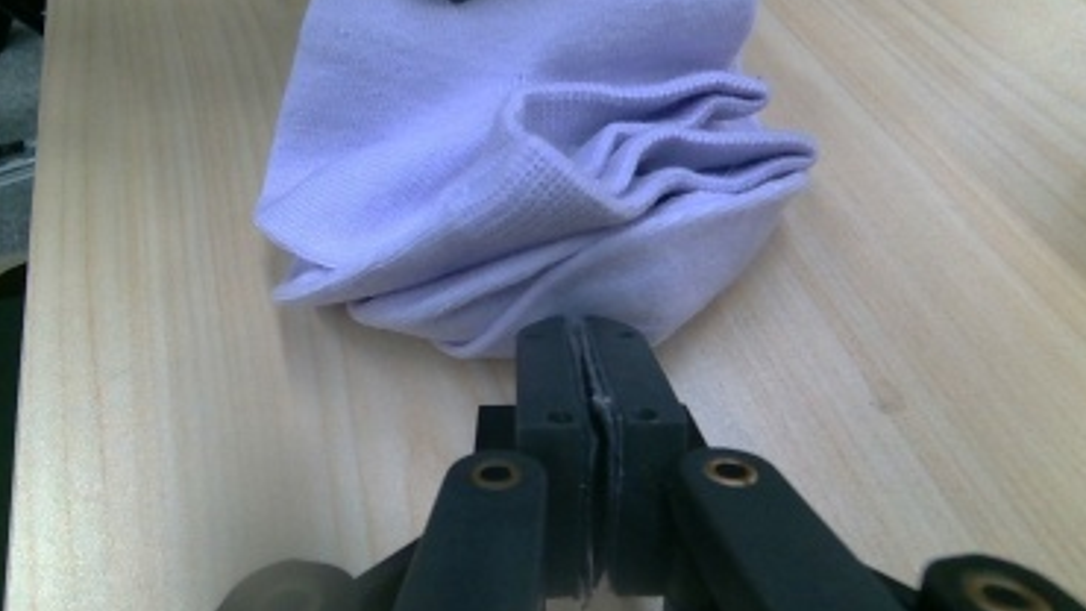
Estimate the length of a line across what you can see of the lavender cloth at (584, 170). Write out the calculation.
True size ≈ 8.9 cm
Endpoints: (268, 170), (802, 170)
Apparent size = 802 − 268 = 534 px
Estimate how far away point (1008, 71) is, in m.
0.149
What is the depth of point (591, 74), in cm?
10.7
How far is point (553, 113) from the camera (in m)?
0.095
